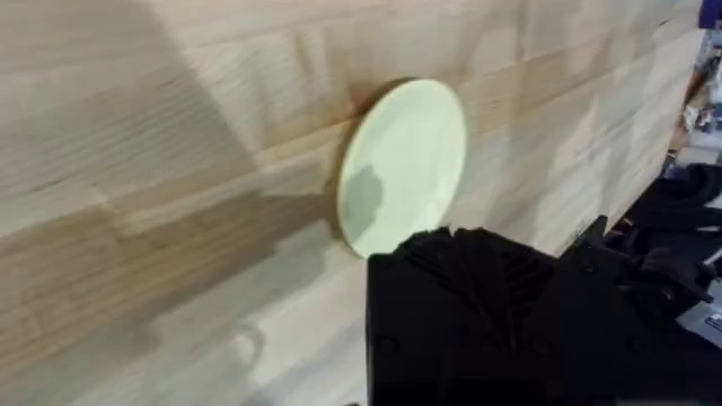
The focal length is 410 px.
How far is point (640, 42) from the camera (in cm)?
51.9
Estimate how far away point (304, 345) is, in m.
0.25
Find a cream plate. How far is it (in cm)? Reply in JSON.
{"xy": [403, 164], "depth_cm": 25.2}
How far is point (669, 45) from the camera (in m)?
0.62
